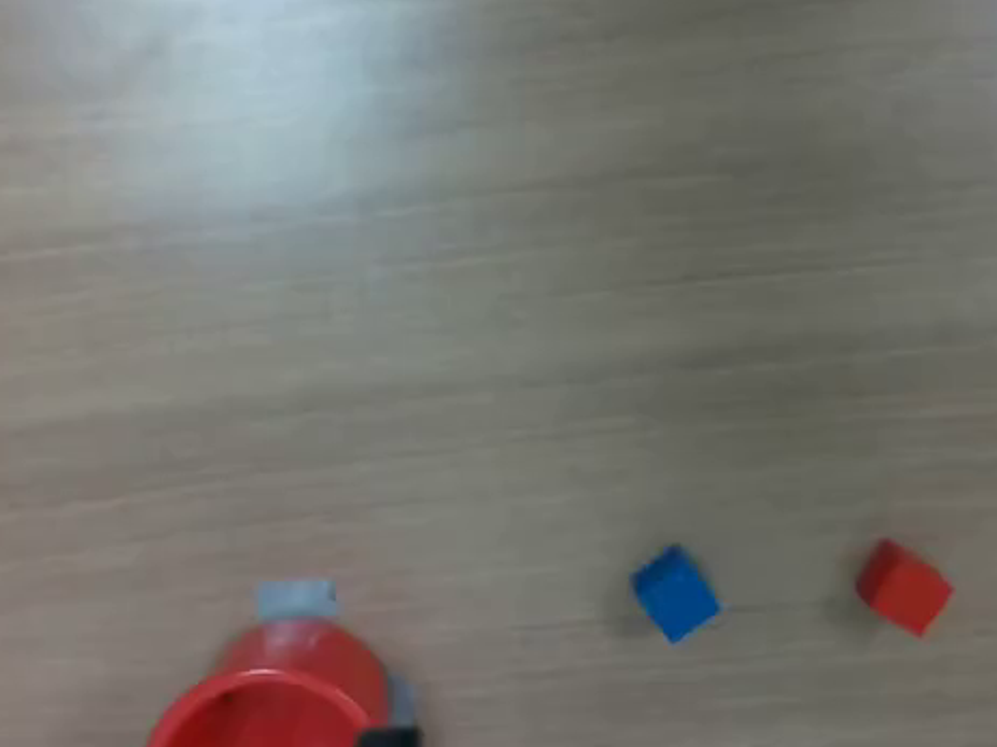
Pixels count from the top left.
Query: Turning the picture a quarter turn clockwise, is the small dark blue cube at pixel 670,586 then above or below the red cube at pixel 905,590? Return JSON.
Result: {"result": "above"}
Query: Hit the red plastic cup at pixel 255,745 from its left side, as seen in the image: would it move toward the picture's middle? Return JSON.
Result: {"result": "yes"}
Query: With columns numbered from the right edge, is the column shift that would bring the red plastic cup at pixel 255,745 to the centre positive or negative? Return JSON.
Result: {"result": "negative"}
Query: When handing tools across in bottom-to-top image order, which of the red cube at pixel 905,590 or the red plastic cup at pixel 255,745 passes over first? Return JSON.
Result: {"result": "the red plastic cup"}
Query: Would denying that the small dark blue cube at pixel 670,586 is to the left of the red cube at pixel 905,590 be a mistake? Return JSON.
Result: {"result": "yes"}
